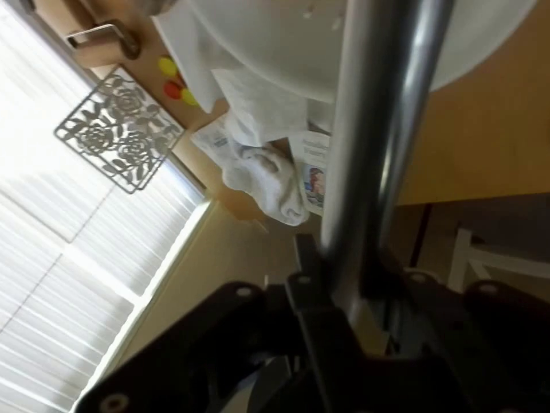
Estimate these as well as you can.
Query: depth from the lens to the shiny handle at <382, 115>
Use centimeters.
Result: The shiny handle at <382, 115> sits about 10.1cm away.
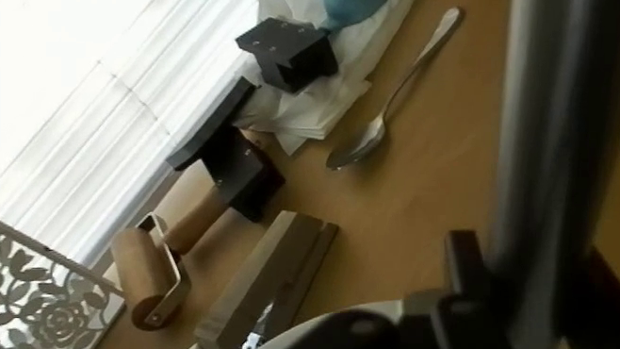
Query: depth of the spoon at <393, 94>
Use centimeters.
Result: The spoon at <393, 94> sits about 62.9cm away.
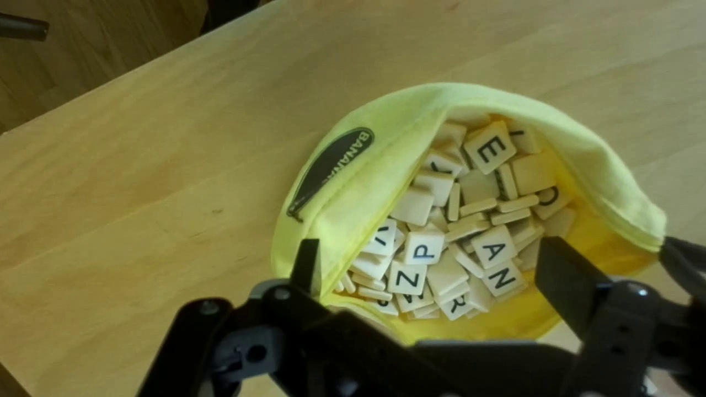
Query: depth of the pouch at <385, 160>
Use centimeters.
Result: The pouch at <385, 160> sits about 16.8cm away.
